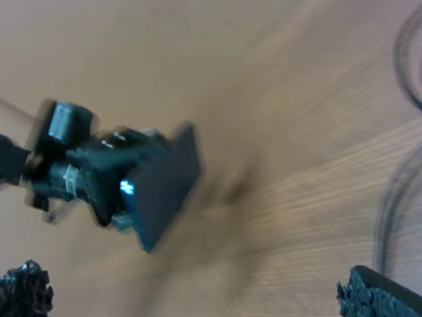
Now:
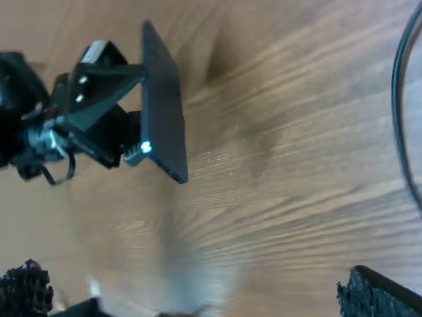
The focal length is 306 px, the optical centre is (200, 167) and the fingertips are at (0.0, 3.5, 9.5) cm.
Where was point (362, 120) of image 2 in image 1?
[346, 261]
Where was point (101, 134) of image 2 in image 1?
[108, 187]
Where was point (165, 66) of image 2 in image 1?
[188, 158]
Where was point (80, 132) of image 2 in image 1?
[95, 171]
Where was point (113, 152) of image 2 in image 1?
[107, 208]
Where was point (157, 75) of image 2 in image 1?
[175, 156]
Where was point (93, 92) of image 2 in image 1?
[121, 147]
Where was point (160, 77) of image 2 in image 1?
[177, 159]
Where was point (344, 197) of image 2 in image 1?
out of view
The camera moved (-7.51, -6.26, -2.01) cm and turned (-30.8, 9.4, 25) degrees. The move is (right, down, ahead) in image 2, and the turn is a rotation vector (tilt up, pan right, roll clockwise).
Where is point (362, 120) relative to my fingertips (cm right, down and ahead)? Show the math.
Match in image 1: (346, 261)
Lens distortion: small
With the camera's turn undone = (346, 261) rotated by (30.8, -9.4, -25) degrees = (282, 38)
Parallax in y = 38 - 120 = -82 px
Pixels from centre = 38 - 167 = -129 px
Depth = (focal length * move down - pixels from centre * move ahead) / parallax = (306 * (-6.26) - (-129) * (-2.01)) / (-82) = (-1915.56 - 259.29) / (-82) = -2174.85 / (-82) = 26.5 cm
Right of the camera = (x - centre x) * depth / focal length = (362 - 200) * 26.5 / 306 = 14.0 cm
Down from the camera = (y - centre y) * depth / focal length = (120 - 167) * 26.5 / 306 = -4.1 cm
From the fingertips = (right, down, depth) - fingertips = (14.0, -4.1, 26.5) - (0.0, 3.5, 9.5) = (14.0, -7.6, 17.0) cm
Between the fingers? no
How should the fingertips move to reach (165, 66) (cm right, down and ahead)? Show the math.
Match in image 1: (188, 158)
Lens distortion: small
With the camera's turn undone = (188, 158) rotated by (30.8, -9.4, -25) degrees = (86, -4)
Parallax in x = 86 - 165 = -79 px
Pixels from centre = 86 - 200 = -114 px
Depth = (focal length * move right - pixels from centre * move ahead) / parallax = (306 * (-7.51) - (-114) * (-2.01)) / (-79) = (-2298.06 - 229.14) / (-79) = -2527.2 / (-79) = 32.0 cm
Right of the camera = (x - centre x) * depth / focal length = (165 - 200) * 32.0 / 306 = -3.7 cm
Down from the camera = (y - centre y) * depth / focal length = (66 - 167) * 32.0 / 306 = -10.6 cm
From the fingertips = (right, down, depth) - fingertips = (-3.7, -10.6, 32.0) - (0.0, 3.5, 9.5) = (-3.7, -14.1, 22.5) cm
Between the fingers? no
